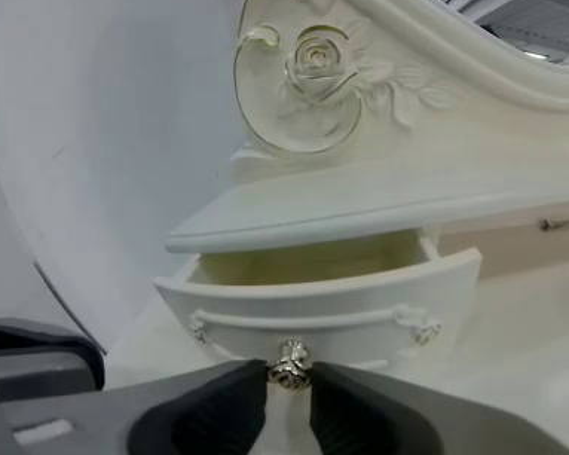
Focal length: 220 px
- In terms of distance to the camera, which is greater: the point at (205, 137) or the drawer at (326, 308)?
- the point at (205, 137)
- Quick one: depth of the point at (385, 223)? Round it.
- 10 cm
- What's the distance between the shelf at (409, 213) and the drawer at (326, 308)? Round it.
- 6 cm
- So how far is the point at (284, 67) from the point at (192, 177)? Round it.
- 18 cm
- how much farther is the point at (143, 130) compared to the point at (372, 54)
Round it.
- 11 cm
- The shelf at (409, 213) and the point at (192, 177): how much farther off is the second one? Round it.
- 20 cm
